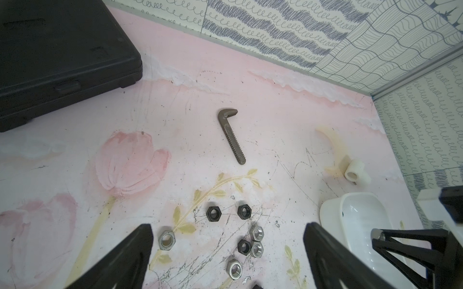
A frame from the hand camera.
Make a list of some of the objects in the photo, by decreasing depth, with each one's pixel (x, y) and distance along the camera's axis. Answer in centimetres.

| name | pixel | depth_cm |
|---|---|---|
| white plastic container | [350, 218] | 44.6 |
| black hex nut | [244, 211] | 34.5 |
| black hex nut | [244, 247] | 31.9 |

